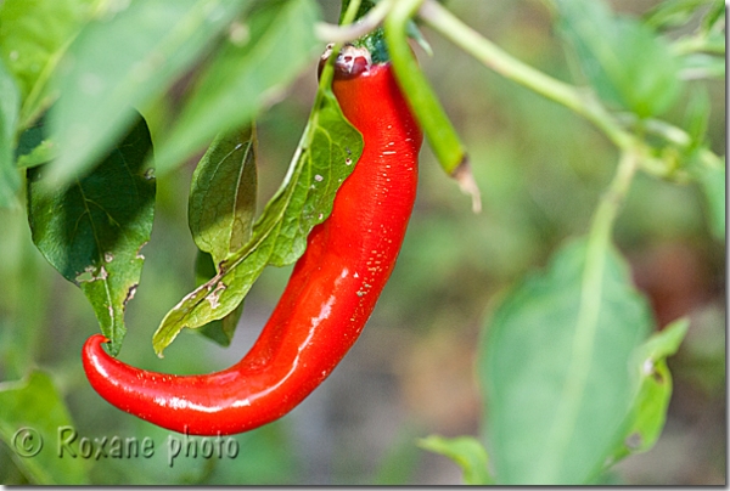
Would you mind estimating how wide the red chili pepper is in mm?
21 mm.
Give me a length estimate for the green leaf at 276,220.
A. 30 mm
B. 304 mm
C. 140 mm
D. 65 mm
D
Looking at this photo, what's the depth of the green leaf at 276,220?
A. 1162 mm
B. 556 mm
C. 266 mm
C
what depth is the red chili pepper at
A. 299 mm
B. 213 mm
A
